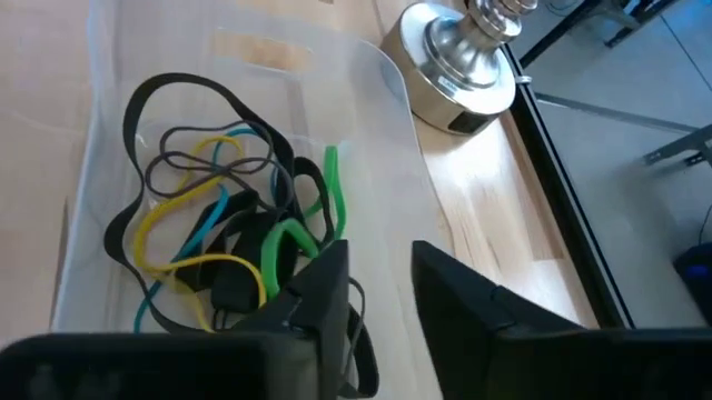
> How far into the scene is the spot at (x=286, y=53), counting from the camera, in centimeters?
It's 27.6 cm away.
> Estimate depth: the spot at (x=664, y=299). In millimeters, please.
It's about 1816 mm away.
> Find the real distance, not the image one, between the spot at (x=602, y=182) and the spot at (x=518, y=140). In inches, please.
Somewhere around 83.3 in.
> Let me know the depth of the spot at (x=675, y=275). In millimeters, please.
1958 mm.
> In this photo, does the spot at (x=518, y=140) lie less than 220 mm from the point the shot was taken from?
No.
